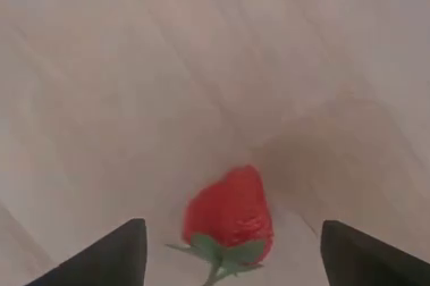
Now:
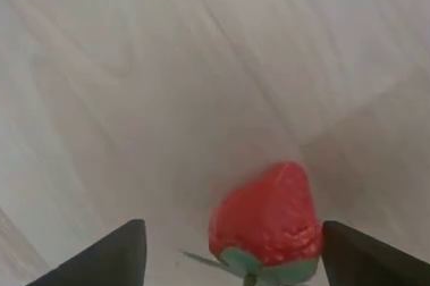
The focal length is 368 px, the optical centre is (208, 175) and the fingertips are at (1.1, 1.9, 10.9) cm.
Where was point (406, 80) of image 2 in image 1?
[334, 98]
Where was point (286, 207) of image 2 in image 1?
[242, 201]
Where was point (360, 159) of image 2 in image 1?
[301, 159]
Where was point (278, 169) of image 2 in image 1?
[237, 172]
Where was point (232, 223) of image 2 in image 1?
[200, 216]
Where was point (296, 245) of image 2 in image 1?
[246, 227]
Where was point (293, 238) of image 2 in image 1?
[243, 221]
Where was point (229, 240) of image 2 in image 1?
[198, 229]
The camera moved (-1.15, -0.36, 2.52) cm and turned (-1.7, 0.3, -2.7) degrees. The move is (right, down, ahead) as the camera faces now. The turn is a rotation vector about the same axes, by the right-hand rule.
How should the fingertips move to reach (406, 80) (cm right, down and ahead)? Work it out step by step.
Same point in image 1: (334, 98)
Lens distortion: small
With the camera's turn undone = (334, 98) rotated by (1.7, -0.3, 2.7) degrees = (336, 93)
Shift in x = 336 - 406 = -70 px
Pixels from centre = 336 - 208 = 128 px
Depth = (focal length * move right - pixels from centre * move ahead) / shift = (368 * (-1.15) - 128 * 2.52) / (-70) = (-423.2 - 322.56) / (-70) = -745.76 / (-70) = 10.7 cm
Right of the camera = (x - centre x) * depth / focal length = (406 - 208) * 10.7 / 368 = 5.8 cm
Down from the camera = (y - centre y) * depth / focal length = (80 - 175) * 10.7 / 368 = -2.8 cm
From the fingertips = (right, down, depth) - fingertips = (5.8, -2.8, 10.7) - (1.1, 1.9, 10.9) = (4.7, -4.7, -0.2) cm
Would the fingertips close on that exact spot? no
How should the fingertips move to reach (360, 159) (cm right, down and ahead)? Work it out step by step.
Same point in image 1: (301, 159)
Lens distortion: small
With the camera's turn undone = (301, 159) rotated by (1.7, -0.3, 2.7) degrees = (300, 152)
Shift in x = 300 - 360 = -60 px
Pixels from centre = 300 - 208 = 92 px
Depth = (focal length * move right - pixels from centre * move ahead) / shift = (368 * (-1.15) - 92 * 2.52) / (-60) = (-423.2 - 231.84) / (-60) = -655.04 / (-60) = 10.9 cm
Right of the camera = (x - centre x) * depth / focal length = (360 - 208) * 10.9 / 368 = 4.5 cm
Down from the camera = (y - centre y) * depth / focal length = (159 - 175) * 10.9 / 368 = -0.5 cm
From the fingertips = (right, down, depth) - fingertips = (4.5, -0.5, 10.9) - (1.1, 1.9, 10.9) = (3.4, -2.4, 0.0) cm
Would the fingertips close on that exact spot? no
